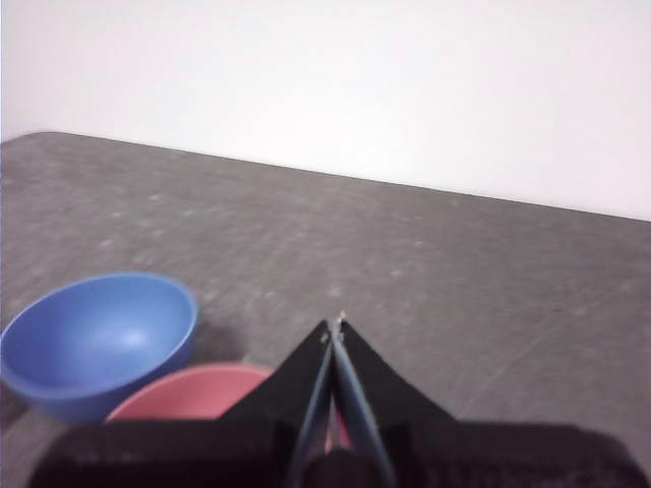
Is pixel x=570, y=115 less than 100 centimetres from the camera? Return a boolean.
true

Find the distance between pixel x=252, y=327 and the camera. Give it in cm. No need to be exact.
49 centimetres

How far back from the lens is pixel x=72, y=229? Give it in cm. No need to be exact.
64 centimetres

